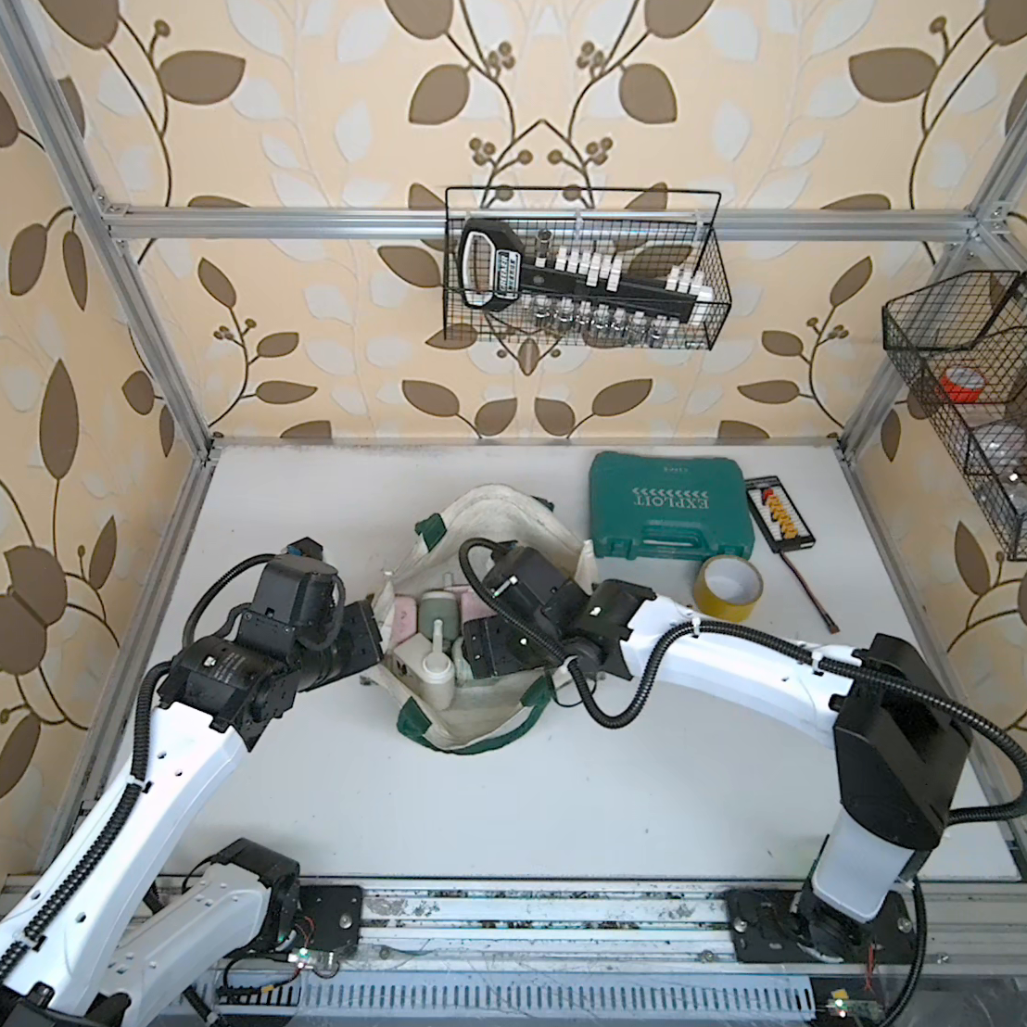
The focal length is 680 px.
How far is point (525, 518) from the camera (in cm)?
85.9
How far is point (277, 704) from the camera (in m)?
0.533
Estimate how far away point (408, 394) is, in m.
1.181
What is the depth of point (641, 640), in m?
0.575
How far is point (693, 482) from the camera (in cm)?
110.4
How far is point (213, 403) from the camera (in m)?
1.201
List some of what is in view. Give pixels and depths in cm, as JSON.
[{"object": "green plastic tool case", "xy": [644, 507], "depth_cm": 106.7}, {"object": "black socket wrench set", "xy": [567, 292], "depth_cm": 86.6}]
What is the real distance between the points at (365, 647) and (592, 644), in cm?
22.4
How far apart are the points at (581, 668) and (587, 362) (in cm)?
65.1
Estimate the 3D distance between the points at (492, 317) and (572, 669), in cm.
64.6
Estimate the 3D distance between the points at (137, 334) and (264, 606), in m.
0.698
